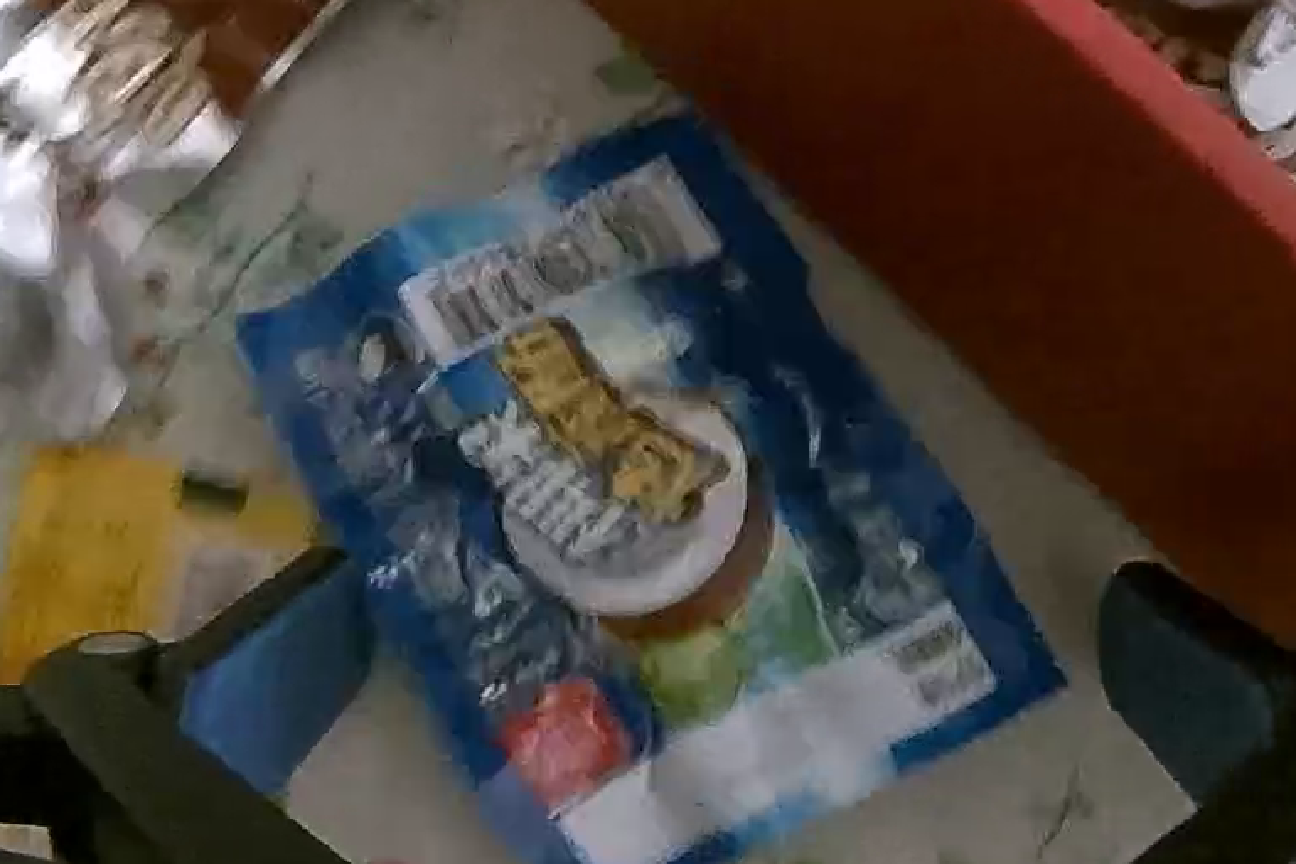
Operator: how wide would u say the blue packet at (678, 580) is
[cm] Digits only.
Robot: 7
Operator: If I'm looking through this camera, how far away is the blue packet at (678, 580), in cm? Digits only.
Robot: 15
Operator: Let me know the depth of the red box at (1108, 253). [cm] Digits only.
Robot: 13
